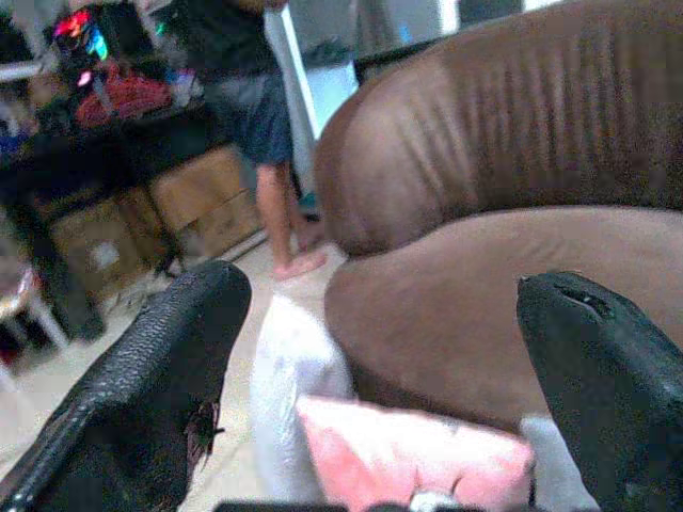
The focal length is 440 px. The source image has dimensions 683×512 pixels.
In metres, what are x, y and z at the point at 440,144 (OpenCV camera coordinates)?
(0.192, -0.226, 0.874)

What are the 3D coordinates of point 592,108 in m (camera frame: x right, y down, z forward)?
(0.446, -0.267, 0.775)

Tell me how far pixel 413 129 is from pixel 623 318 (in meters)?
0.84

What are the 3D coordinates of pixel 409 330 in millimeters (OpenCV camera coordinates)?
(89, 103, 605)

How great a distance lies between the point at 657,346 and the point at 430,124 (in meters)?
0.86

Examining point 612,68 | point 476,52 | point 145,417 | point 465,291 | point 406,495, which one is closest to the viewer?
point 145,417

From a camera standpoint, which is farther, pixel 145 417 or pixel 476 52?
pixel 476 52

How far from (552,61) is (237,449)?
105.0 cm

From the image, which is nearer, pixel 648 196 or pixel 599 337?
pixel 599 337

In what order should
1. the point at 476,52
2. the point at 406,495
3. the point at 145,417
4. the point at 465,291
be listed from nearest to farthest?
the point at 145,417 < the point at 406,495 < the point at 465,291 < the point at 476,52

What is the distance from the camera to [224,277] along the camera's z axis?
3.46 inches

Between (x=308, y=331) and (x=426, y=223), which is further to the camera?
(x=426, y=223)

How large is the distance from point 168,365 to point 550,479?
0.46 metres

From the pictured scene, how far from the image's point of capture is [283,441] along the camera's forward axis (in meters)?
0.64

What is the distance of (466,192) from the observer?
2.954 feet

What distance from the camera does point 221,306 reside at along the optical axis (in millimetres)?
83

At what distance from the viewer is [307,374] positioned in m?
0.60

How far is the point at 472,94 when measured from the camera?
0.87 metres

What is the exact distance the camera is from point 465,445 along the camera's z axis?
1.499ft

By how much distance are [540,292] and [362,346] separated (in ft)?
1.86

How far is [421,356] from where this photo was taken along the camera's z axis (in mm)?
569

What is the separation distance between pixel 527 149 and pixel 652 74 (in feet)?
0.73

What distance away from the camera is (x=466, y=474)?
44.5cm
